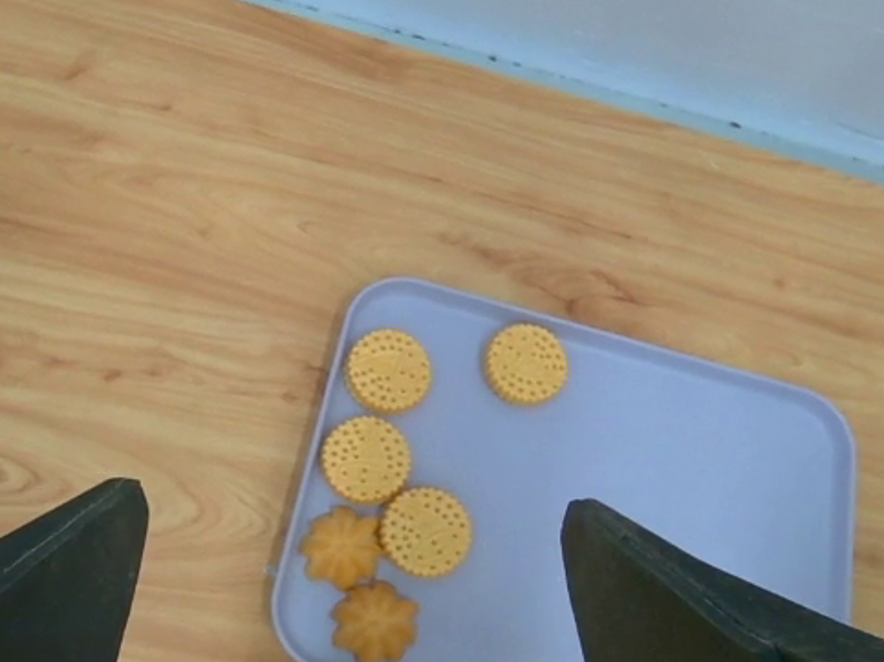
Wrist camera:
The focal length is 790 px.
Determine the physical width of the cookie seen at x=390, y=370.
Answer: about 1.9 inches
Looking at this photo, what's the depth of the cookie seen at x=390, y=370?
Answer: about 17.4 inches
